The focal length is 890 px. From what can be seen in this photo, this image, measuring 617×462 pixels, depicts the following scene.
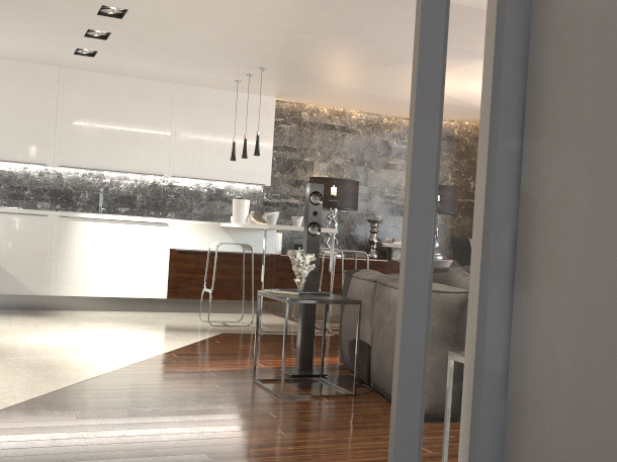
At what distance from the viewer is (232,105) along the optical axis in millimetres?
10505

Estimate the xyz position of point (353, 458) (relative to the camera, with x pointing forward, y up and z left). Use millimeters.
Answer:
(3751, -955, -185)

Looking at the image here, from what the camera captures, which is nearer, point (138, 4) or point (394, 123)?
point (138, 4)

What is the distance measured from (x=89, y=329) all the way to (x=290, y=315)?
107 inches

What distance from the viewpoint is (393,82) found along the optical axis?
8.92 m

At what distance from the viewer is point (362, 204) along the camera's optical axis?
11397 millimetres

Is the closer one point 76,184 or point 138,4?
point 138,4

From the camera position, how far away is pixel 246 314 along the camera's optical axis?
33.3ft

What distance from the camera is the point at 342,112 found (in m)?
11.3

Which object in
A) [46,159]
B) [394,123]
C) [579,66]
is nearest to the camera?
[579,66]

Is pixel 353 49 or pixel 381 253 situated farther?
pixel 381 253

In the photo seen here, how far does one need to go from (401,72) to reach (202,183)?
10.8 feet

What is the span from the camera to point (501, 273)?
2060mm

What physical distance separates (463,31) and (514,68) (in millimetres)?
149

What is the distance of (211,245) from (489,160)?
7126 mm

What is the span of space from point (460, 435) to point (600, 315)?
586 mm

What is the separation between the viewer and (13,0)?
711 centimetres

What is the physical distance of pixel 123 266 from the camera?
982 centimetres

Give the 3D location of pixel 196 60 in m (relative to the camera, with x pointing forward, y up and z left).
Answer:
(8.78, 1.60, 1.02)

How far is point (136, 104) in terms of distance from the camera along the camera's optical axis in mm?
10190

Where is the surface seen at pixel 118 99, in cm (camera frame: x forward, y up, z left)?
(1013, 140, 197)

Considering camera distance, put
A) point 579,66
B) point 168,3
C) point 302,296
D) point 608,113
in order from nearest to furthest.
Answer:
point 608,113, point 579,66, point 302,296, point 168,3

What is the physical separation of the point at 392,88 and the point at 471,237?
739 centimetres
